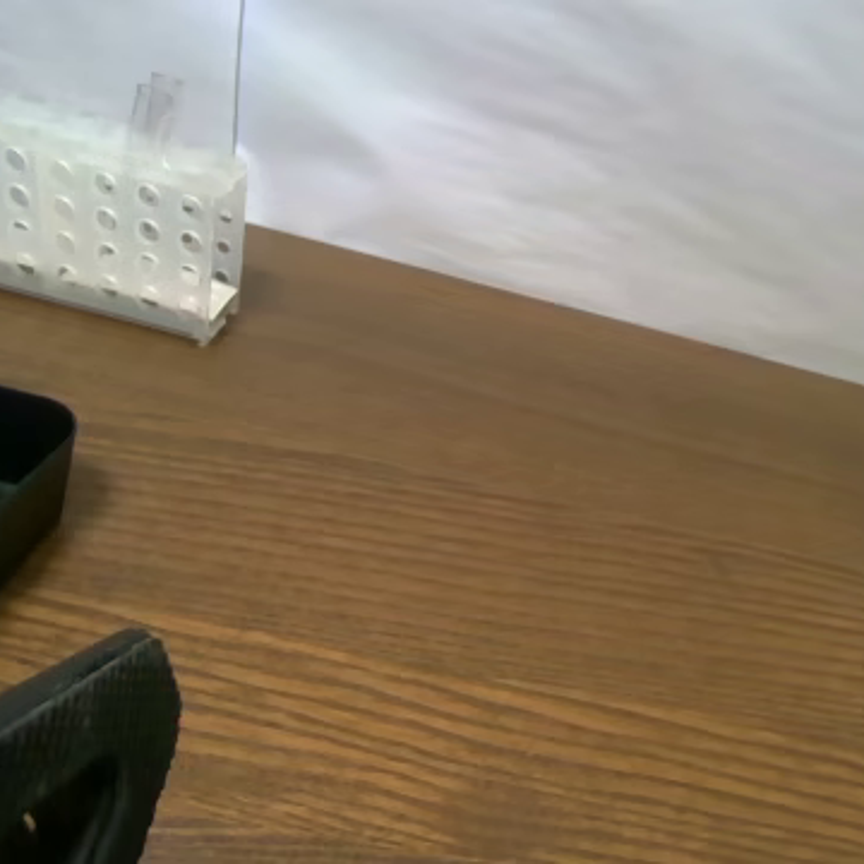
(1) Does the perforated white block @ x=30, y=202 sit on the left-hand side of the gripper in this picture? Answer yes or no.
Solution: yes
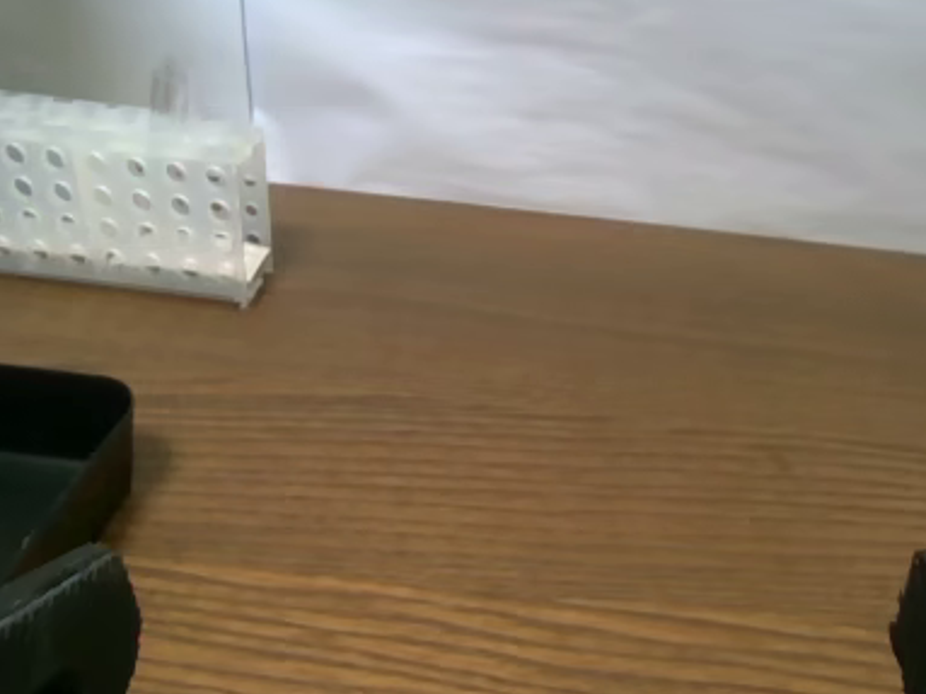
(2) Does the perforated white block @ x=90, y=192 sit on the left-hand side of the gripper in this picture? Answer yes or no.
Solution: yes
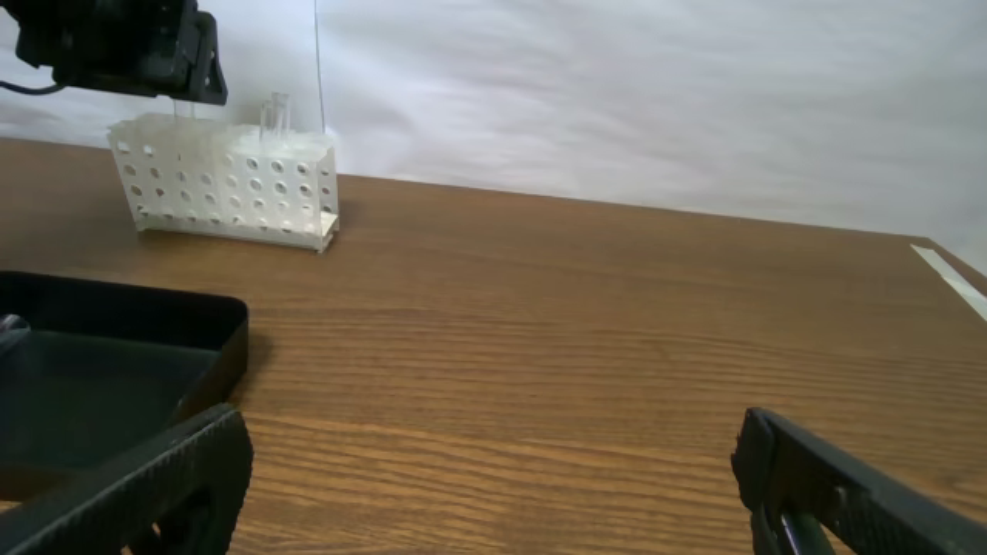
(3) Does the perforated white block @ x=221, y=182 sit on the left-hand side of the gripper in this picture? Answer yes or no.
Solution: yes
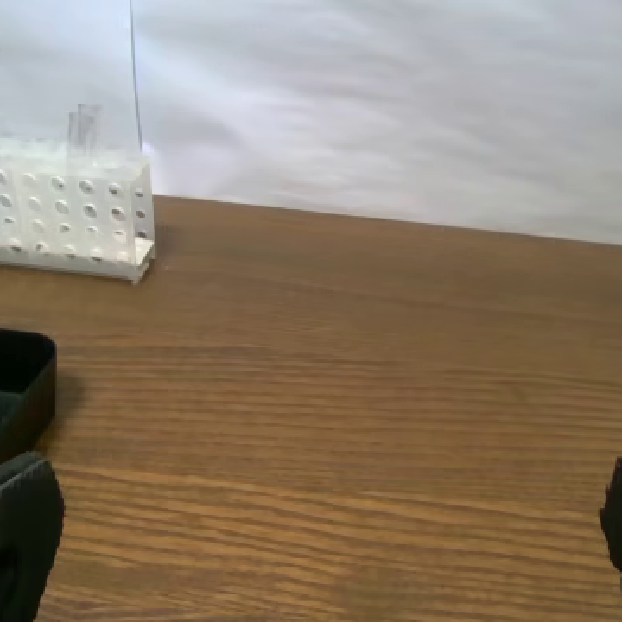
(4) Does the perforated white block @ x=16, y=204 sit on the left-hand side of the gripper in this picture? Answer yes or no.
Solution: yes
